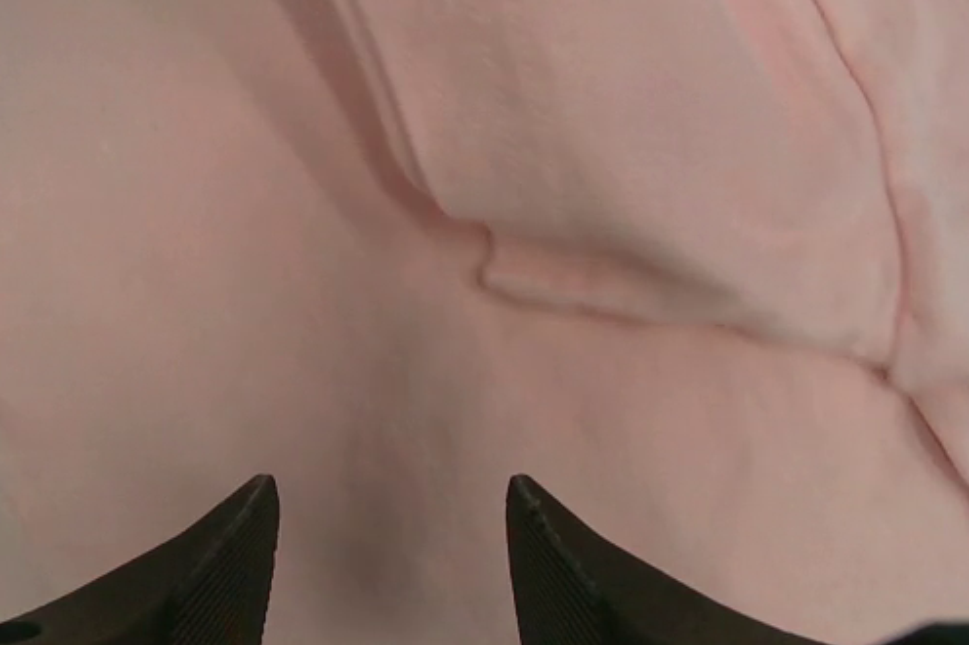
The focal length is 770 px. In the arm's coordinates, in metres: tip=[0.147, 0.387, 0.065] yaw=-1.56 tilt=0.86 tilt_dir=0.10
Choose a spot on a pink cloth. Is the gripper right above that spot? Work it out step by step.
Pink cloth: at (116, 258)
Going straight down, the gripper lands at: (413, 468)
Offset right in the image ≈ -0.078 m
Offset up in the image ≈ 0.055 m
Image right, in the arm's axes = (cos(yaw), sin(yaw)) = (cos(-1.56), sin(-1.56)) = (0.011, -1.000)
Image up, in the arm's axes = (-sin(yaw), cos(yaw)) = (1.000, 0.011)
Move = offset right * image right + offset up * image up = -0.078 * (0.011, -1.000) + 0.055 * (1.000, 0.011) = (0.054, 0.079) m
Goal = tip + move = (0.147, 0.387) + (0.054, 0.079) = (0.201, 0.466) m
Distance to move = sqrt(0.054^2 + 0.079^2) = 0.096 m
Lined up (within 0.02 m)? 0.096 >= 0.02, so no
